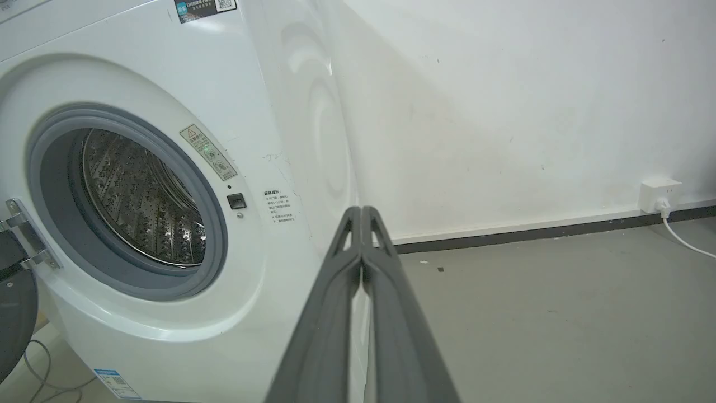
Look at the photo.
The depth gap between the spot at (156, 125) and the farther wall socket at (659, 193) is 44 centimeters.
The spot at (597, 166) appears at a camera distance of 81 centimeters.
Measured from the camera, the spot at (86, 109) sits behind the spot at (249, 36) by 7 centimeters.
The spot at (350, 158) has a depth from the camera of 82 centimeters.
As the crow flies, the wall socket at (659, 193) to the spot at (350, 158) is 95 centimeters.
